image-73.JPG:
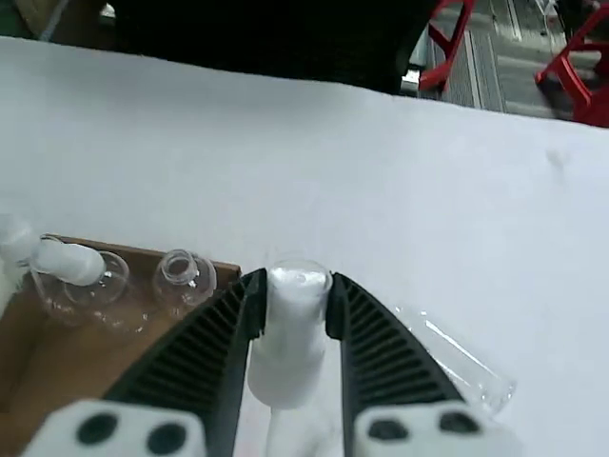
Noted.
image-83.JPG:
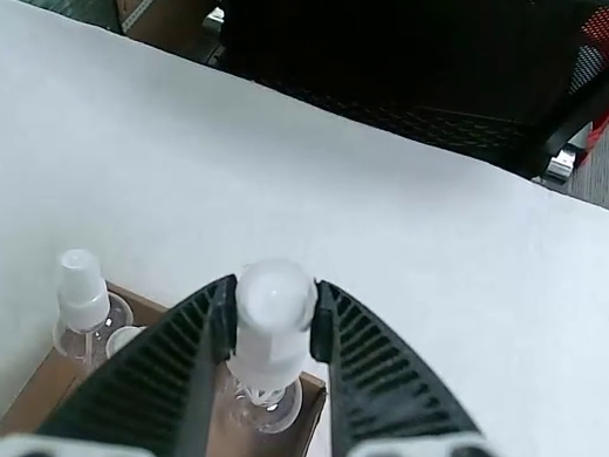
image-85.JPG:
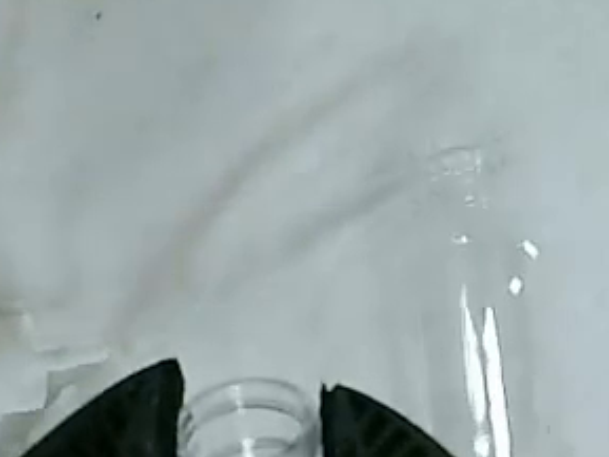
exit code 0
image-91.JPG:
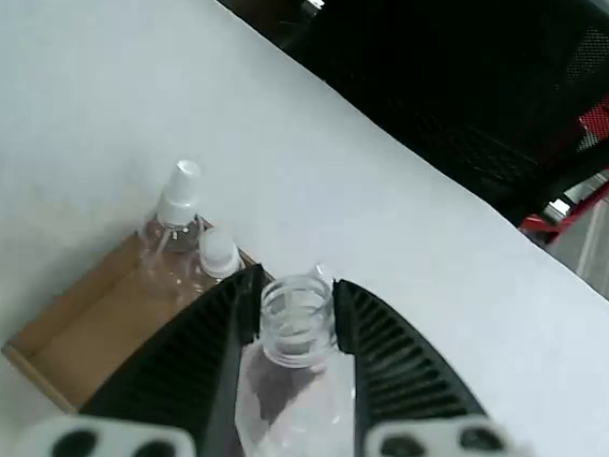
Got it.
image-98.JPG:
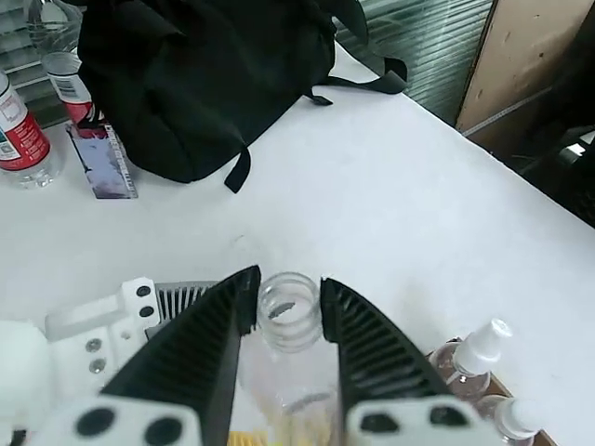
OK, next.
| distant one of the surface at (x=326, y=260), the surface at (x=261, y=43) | the surface at (x=261, y=43) |
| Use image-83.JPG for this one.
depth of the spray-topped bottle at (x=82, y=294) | 238 mm |
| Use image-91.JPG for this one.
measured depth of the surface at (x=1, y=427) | 319 mm |
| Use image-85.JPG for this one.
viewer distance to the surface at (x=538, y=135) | 242 mm |
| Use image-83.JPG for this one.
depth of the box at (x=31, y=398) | 302 mm |
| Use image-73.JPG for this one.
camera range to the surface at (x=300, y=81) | 495 mm |
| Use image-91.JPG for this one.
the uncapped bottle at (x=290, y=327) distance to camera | 140 mm |
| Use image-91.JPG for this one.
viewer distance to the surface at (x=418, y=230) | 492 mm |
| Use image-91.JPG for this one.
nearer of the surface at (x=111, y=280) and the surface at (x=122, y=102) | the surface at (x=111, y=280) |
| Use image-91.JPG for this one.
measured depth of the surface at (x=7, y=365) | 337 mm |
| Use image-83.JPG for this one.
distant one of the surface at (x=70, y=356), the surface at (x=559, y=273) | the surface at (x=559, y=273) |
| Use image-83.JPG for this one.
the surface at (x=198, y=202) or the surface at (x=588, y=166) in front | the surface at (x=198, y=202) |
